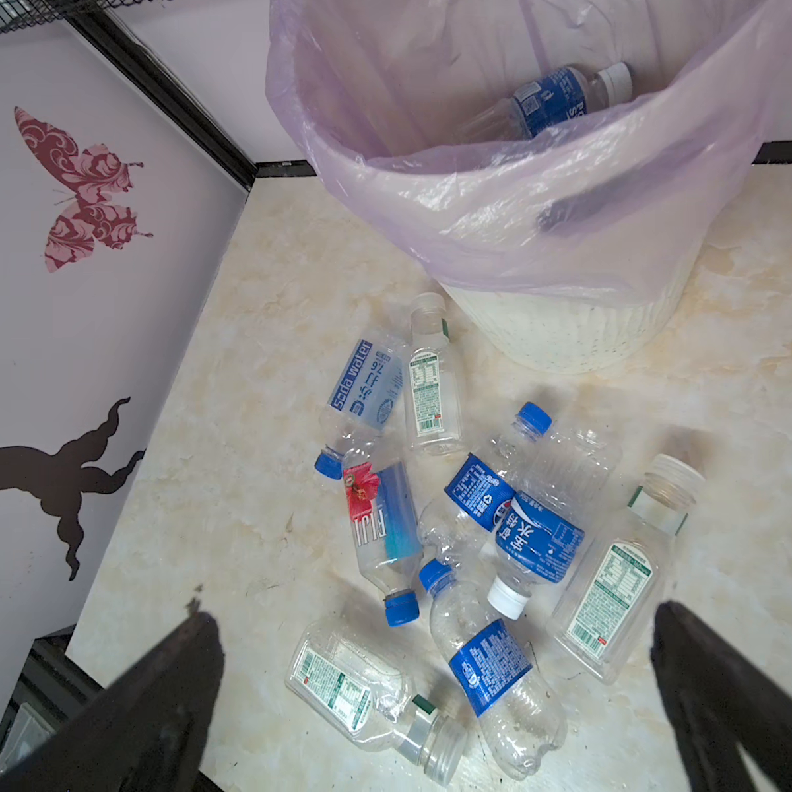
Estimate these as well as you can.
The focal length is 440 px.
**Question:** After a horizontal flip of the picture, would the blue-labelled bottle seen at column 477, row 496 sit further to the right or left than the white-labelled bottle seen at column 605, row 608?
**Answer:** Right.

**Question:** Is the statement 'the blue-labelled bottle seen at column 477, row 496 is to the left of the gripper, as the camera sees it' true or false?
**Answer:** False.

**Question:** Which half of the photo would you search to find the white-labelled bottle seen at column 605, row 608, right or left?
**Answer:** Right.

